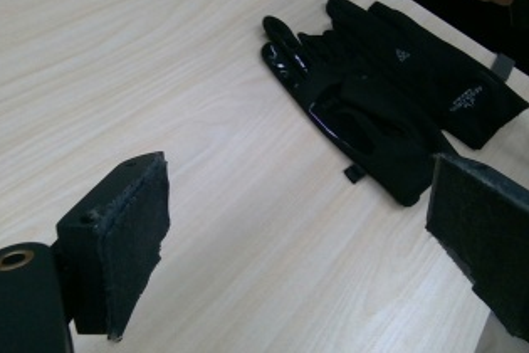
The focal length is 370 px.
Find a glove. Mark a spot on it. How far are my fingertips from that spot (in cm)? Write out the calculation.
Where the fingertips would meet: pixel (298, 175), depth: about 11.4 cm
Glove: pixel (459, 91), depth: about 35.5 cm
Ahead = object depth - fingertip depth = 35.5 - 11.4 = 24.1 cm
Right of the fingertips: about 17.8 cm
Down from the fingertips: about -6.6 cm
Distance = sqrt(ahead^2 + right^2 + down^2) = sqrt(24.1^2 + 17.8^2 + (-6.6)^2) = 30.7 cm
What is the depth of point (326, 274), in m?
0.244
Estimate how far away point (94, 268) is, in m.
0.067
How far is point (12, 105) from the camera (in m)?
0.263
